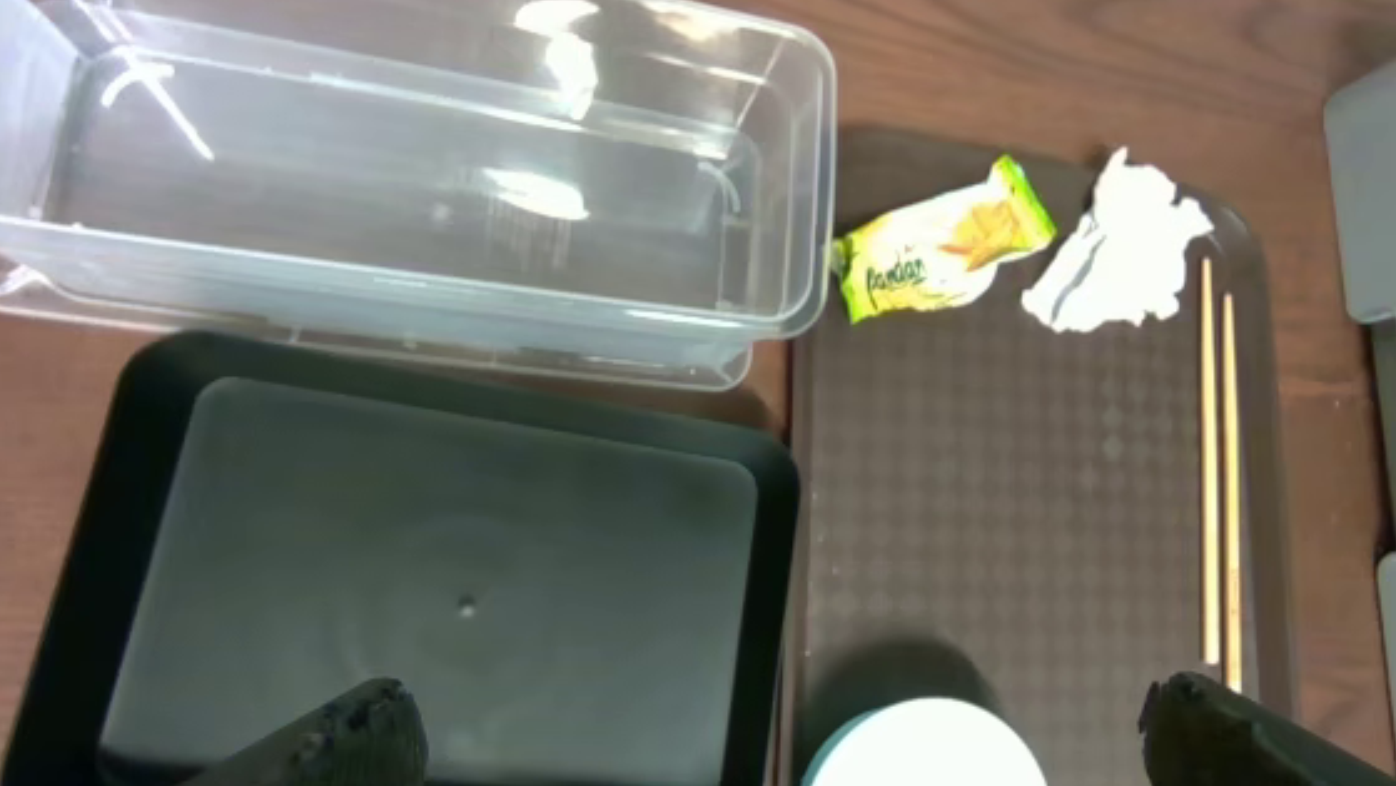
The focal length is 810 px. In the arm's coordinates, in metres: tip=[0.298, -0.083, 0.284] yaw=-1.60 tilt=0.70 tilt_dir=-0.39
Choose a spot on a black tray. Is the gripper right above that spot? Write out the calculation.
Black tray: pixel (360, 520)
Spot straight below the gripper: (591, 622)
Error right in the image ~ -0.100 m
Error up in the image ~ 0.043 m
Image right, in the arm's axes = (cos(yaw), sin(yaw)) = (cos(-1.60), sin(-1.60)) = (-0.029, -1.000)
Image up, in the arm's axes = (-sin(yaw), cos(yaw)) = (1.000, -0.029)
Move = error right * image right + error up * image up = -0.100 * (-0.029, -1.000) + 0.043 * (1.000, -0.029) = (0.046, 0.099) m
Target = tip + move = (0.298, -0.083) + (0.046, 0.099) = (0.344, 0.016) m
Distance to move = sqrt(0.046**2 + 0.099**2) = 0.109 m
Lined up (within 0.02 m)? 0.109 >= 0.02, so no
